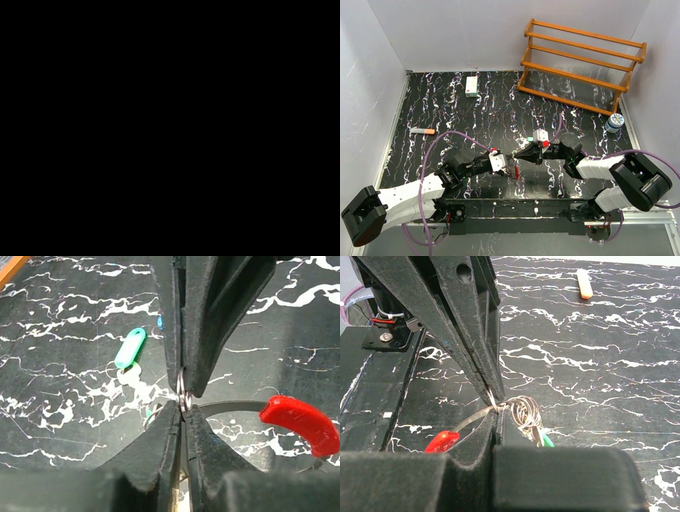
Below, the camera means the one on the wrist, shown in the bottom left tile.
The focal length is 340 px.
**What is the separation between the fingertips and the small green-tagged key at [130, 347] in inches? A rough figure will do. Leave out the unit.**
8

